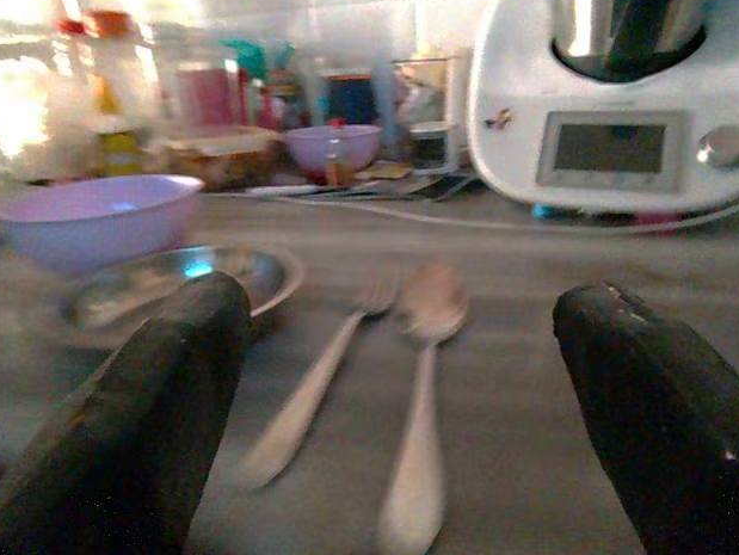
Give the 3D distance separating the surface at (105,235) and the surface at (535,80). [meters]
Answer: Around 0.399 meters
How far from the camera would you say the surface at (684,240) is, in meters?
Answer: Around 0.396 meters
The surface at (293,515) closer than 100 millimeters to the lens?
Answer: No
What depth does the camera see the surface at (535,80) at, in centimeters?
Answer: Around 46.5 centimeters
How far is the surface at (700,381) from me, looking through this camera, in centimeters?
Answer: Around 6.4 centimeters
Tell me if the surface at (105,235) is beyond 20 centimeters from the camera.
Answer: Yes
